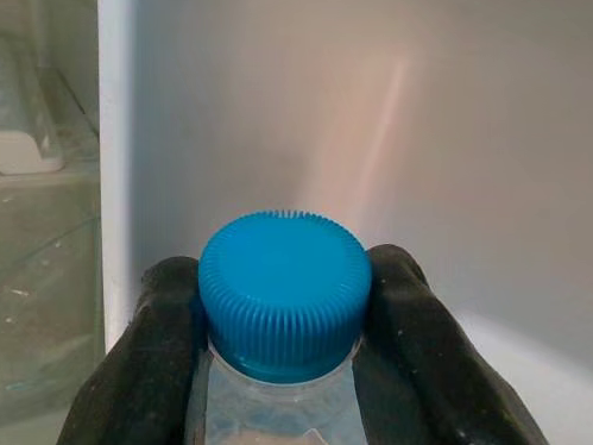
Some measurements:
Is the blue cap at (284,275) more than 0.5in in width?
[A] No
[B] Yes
[B] Yes
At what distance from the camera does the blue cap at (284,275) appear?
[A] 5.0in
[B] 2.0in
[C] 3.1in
[C] 3.1in
